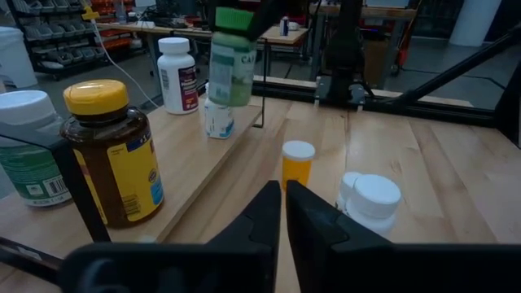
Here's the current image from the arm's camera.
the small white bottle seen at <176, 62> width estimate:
0.065 m.
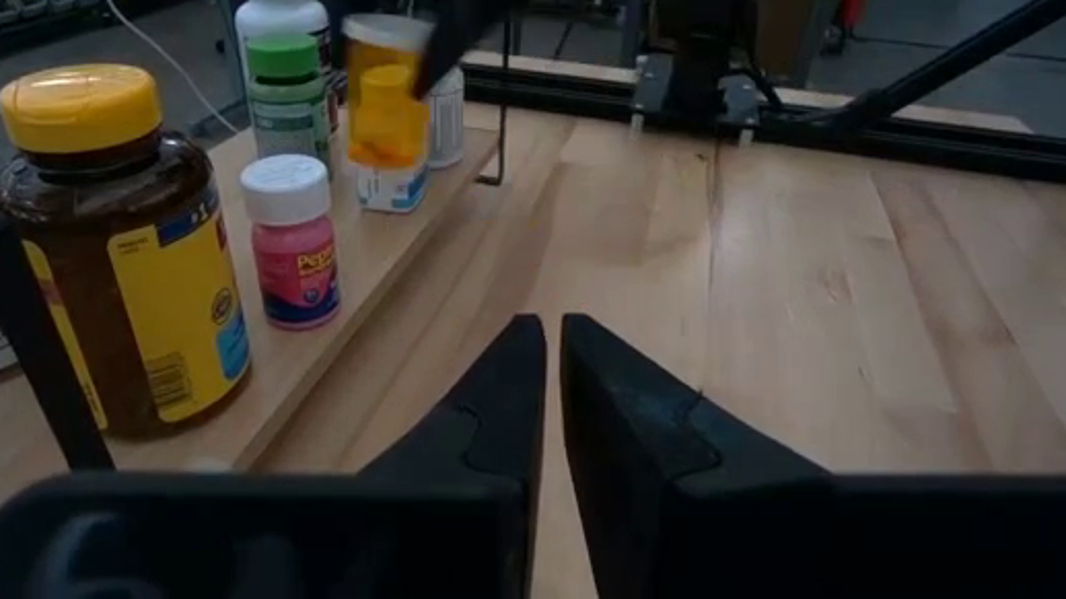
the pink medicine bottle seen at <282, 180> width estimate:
0.035 m.
